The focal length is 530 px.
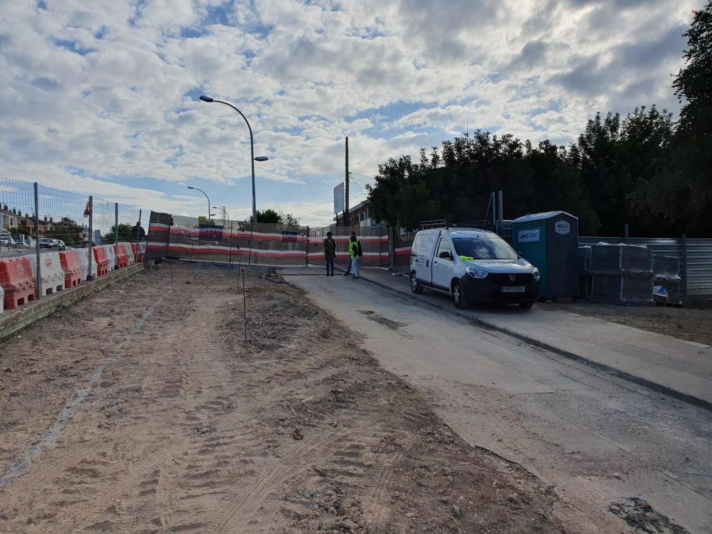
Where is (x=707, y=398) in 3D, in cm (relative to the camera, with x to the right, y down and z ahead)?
(384, 144, 573)

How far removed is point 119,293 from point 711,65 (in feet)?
45.7

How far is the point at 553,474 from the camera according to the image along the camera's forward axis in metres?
3.88

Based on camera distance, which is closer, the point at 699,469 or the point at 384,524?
the point at 384,524

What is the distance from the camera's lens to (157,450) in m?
4.02

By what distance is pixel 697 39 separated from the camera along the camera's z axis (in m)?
10.0

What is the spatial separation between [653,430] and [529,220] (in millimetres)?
10123

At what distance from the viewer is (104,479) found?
140 inches

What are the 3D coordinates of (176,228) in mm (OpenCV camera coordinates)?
(-8872, -1912, 26016)

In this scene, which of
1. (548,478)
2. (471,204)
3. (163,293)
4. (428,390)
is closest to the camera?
(548,478)

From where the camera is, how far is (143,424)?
15.1ft

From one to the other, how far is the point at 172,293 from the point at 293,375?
29.6 feet

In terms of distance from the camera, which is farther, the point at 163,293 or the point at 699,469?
the point at 163,293

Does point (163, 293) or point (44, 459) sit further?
point (163, 293)

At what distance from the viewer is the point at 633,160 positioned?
82.5ft

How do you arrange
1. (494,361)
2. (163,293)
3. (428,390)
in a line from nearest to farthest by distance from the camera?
(428,390), (494,361), (163,293)

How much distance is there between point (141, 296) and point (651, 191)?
12695 mm

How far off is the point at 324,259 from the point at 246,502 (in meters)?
25.3

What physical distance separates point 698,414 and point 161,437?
5.31 m

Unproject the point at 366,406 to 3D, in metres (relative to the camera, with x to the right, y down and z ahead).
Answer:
(0.11, 1.36, 5.12)

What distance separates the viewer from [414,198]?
771 inches

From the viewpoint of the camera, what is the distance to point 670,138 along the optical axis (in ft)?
37.9

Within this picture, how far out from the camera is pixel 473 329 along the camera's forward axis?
10.2 meters
